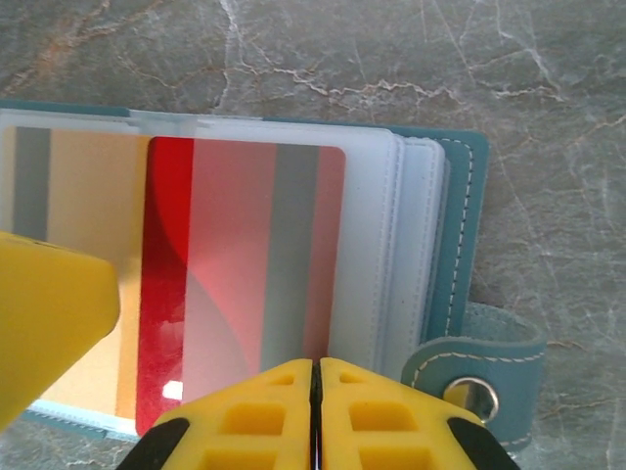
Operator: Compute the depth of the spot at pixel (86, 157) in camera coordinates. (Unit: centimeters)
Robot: About 11.3 centimeters from the camera.
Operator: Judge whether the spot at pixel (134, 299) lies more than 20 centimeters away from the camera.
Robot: No.
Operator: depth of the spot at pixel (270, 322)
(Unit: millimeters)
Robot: 101 millimeters, roughly.
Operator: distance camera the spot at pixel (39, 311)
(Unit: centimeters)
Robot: Around 6.6 centimeters.
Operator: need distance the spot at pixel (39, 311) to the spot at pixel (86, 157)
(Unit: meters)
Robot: roughly 0.063 meters
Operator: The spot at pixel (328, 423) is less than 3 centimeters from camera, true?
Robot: No.
